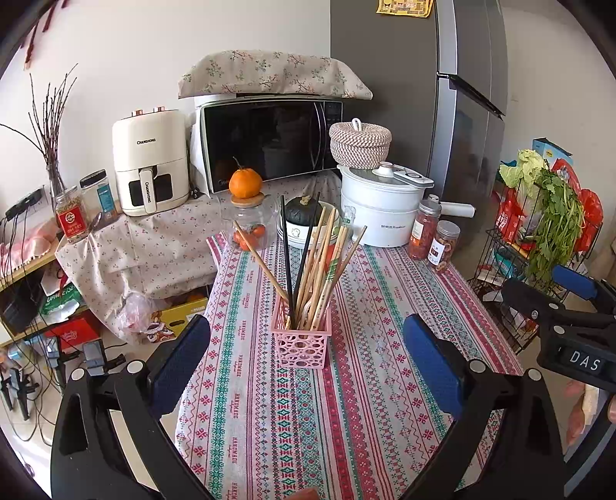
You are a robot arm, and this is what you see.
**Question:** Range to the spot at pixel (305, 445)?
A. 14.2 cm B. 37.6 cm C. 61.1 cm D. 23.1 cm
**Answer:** D.

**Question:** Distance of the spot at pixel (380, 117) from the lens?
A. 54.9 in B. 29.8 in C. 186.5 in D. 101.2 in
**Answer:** B.

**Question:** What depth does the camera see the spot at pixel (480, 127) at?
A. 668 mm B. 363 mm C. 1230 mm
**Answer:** A.

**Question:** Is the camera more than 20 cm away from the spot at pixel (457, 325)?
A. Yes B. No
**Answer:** A.

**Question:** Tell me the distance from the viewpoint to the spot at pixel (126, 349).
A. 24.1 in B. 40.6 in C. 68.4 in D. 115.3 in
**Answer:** A.

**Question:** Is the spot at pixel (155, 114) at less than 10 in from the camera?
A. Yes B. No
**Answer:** B.

